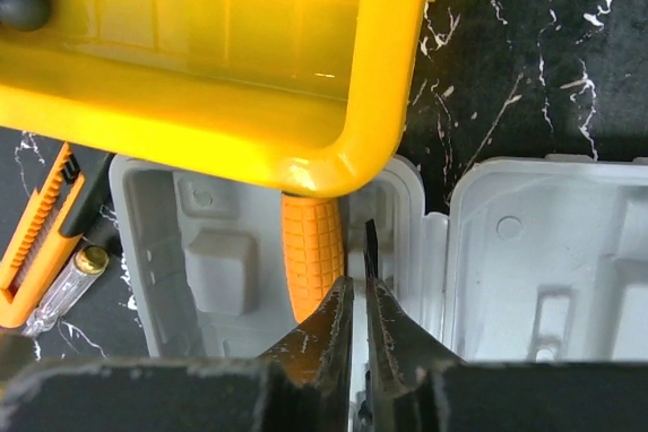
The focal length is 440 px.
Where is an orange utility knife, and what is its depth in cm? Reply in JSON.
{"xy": [63, 206], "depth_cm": 19.0}
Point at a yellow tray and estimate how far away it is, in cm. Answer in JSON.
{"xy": [212, 66], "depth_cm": 16.4}
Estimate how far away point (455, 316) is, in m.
0.17
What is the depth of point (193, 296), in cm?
18.7
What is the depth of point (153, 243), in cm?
18.5
